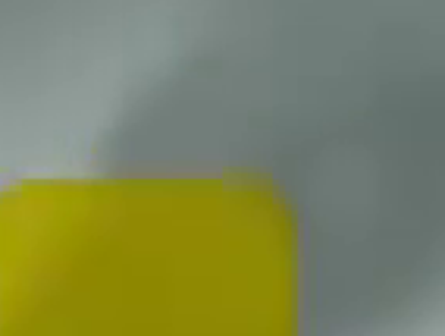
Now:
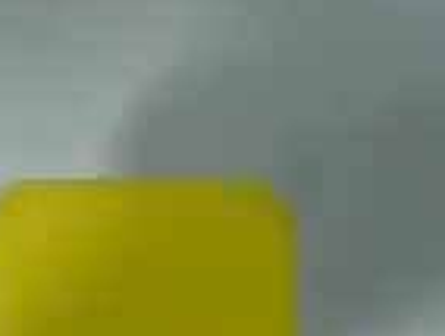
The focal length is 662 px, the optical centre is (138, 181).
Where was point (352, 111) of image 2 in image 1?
[359, 49]
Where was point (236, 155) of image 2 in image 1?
[246, 101]
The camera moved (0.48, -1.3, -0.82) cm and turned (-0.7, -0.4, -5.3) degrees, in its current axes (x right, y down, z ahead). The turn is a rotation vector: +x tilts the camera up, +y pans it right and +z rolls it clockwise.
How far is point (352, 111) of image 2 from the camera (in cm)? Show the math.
In image 1: (359, 49)
Lens distortion: too large to triangulate
Depth ≈ 18.2 cm
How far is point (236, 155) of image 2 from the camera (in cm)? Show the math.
In image 1: (246, 101)
Lens distortion: small
With the camera's turn undone = (246, 101) rotated by (0.7, 0.4, 5.3) degrees = (258, 103)
Shift in y = 103 - 155 = -52 px
Pixels from centre = 103 - 181 = -78 px
Depth = (focal length · move down - pixels from centre · move ahead) / shift = (662 · (-1.3) - (-78) · (-0.82)) / (-52) = (-860.6 - 63.96) / (-52) = -924.56 / (-52) = 17.8 cm
